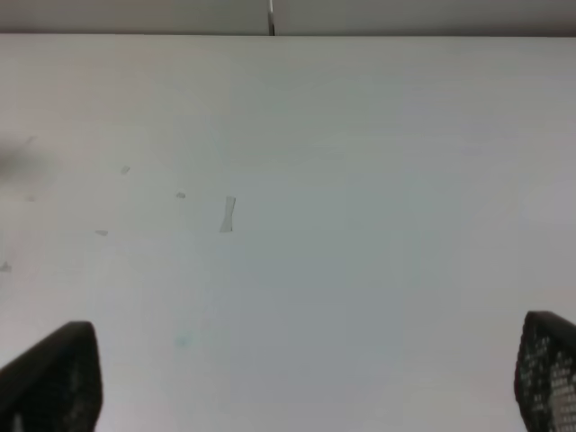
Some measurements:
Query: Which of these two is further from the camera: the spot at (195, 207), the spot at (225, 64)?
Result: The spot at (225, 64).
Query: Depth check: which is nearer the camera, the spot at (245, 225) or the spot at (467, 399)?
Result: The spot at (467, 399).
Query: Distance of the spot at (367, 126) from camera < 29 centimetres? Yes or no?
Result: No.
